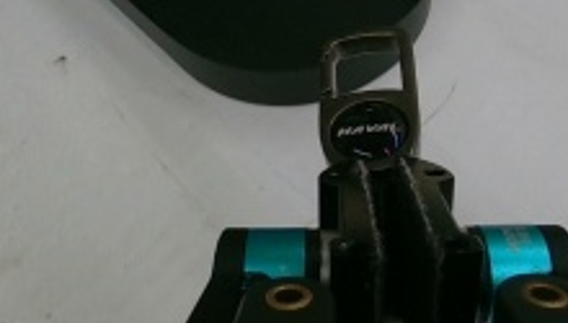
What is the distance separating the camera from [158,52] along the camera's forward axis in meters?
0.307

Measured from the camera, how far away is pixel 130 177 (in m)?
0.274

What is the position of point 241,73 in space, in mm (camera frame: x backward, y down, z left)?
(-262, -40, 19)

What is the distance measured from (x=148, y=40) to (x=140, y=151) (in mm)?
69

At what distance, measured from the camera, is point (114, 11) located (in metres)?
0.325

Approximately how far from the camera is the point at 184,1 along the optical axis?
31.9 cm

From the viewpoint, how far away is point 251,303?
0.072 meters

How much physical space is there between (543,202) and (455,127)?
0.053 metres

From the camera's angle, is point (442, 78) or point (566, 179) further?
point (442, 78)

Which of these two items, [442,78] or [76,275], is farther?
[442,78]

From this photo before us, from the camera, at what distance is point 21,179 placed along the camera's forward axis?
281 millimetres

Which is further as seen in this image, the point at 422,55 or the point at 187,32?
the point at 187,32

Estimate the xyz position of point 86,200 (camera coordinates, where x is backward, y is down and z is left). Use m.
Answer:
(-0.271, 0.019, 0.093)

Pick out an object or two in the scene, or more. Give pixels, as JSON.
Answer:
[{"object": "black key fob", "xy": [370, 109]}]

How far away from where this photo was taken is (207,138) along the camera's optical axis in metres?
0.278

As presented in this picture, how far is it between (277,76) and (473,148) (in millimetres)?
96

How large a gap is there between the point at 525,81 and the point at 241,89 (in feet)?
0.455

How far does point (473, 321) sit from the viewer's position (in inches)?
3.14
